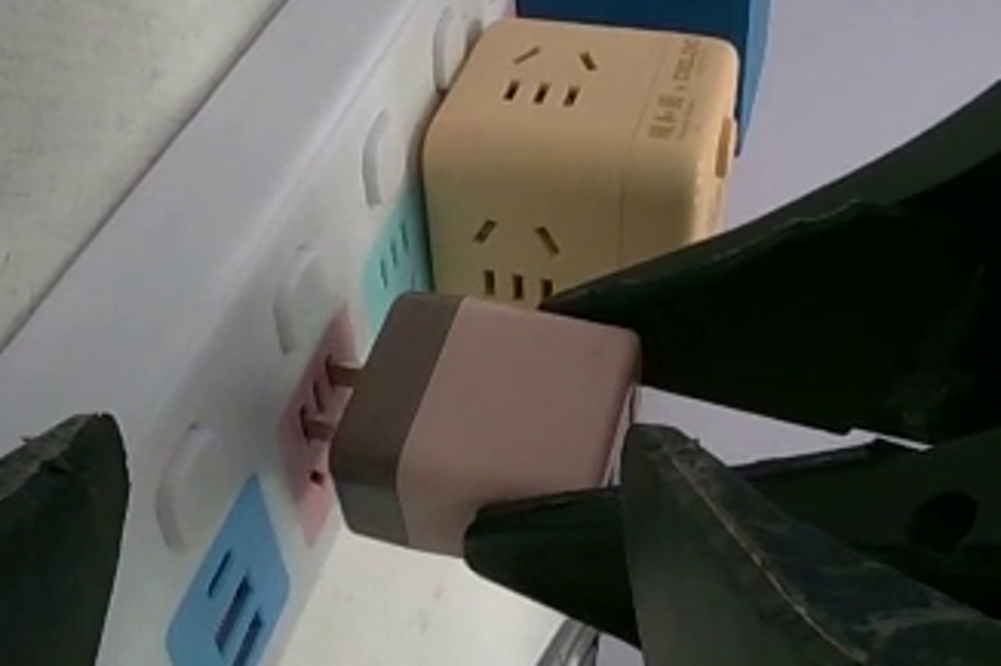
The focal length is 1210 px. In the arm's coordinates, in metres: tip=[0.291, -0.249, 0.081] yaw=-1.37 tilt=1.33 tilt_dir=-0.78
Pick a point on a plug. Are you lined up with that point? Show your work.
Plug: at (480, 428)
Where the gripper would land if it went straight down: (366, 447)
Offset right in the image ≈ 0.048 m
Offset up in the image ≈ -0.017 m
Image right, in the arm's axes = (cos(yaw), sin(yaw)) = (cos(-1.37), sin(-1.37)) = (0.199, -0.980)
Image up, in the arm's axes = (-sin(yaw), cos(yaw)) = (0.980, 0.199)
Move = offset right * image right + offset up * image up = 0.048 * (0.199, -0.980) + (-0.017) * (0.980, 0.199) = (-0.007, -0.050) m
Goal = tip + move = (0.291, -0.249) + (-0.007, -0.050) = (0.284, -0.299) m
Length of the move = sqrt((-0.007)^2 + (-0.050)^2) = 0.050 m
Lined up (within 0.02 m)? 0.050 >= 0.02, so no
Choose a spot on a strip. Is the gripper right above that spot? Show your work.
Strip: at (345, 87)
Where the gripper would land if it went straight down: (366, 447)
Offset right in the image ≈ 0.081 m
Offset up in the image ≈ 0.032 m
Image right, in the arm's axes = (cos(yaw), sin(yaw)) = (cos(-1.37), sin(-1.37)) = (0.199, -0.980)
Image up, in the arm's axes = (-sin(yaw), cos(yaw)) = (0.980, 0.199)
Move = offset right * image right + offset up * image up = 0.081 * (0.199, -0.980) + 0.032 * (0.980, 0.199) = (0.047, -0.073) m
Goal = tip + move = (0.291, -0.249) + (0.047, -0.073) = (0.338, -0.322) m
Length of the move = sqrt(0.047^2 + (-0.073)^2) = 0.087 m
Lined up (within 0.02 m)? 0.087 >= 0.02, so no
